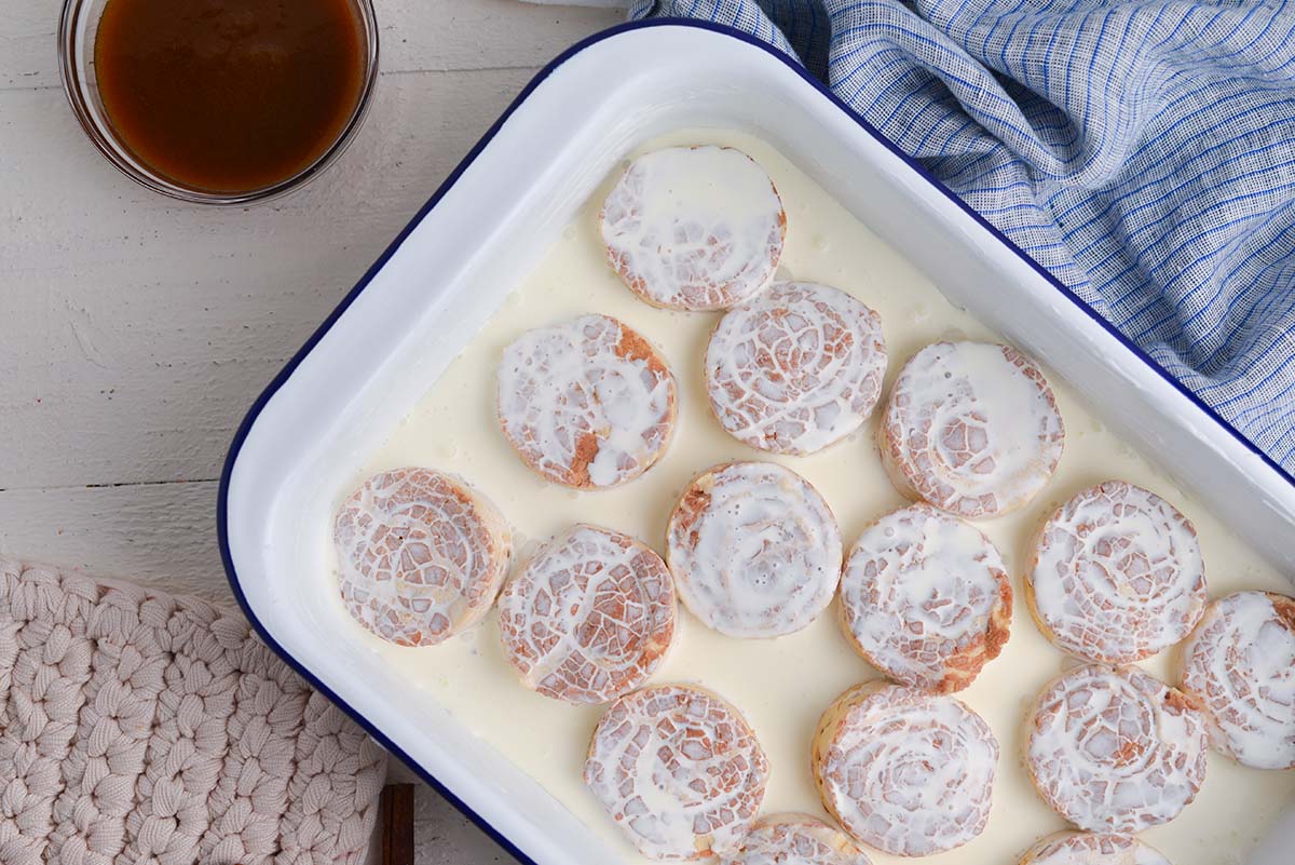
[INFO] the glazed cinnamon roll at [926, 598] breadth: 6 centimeters
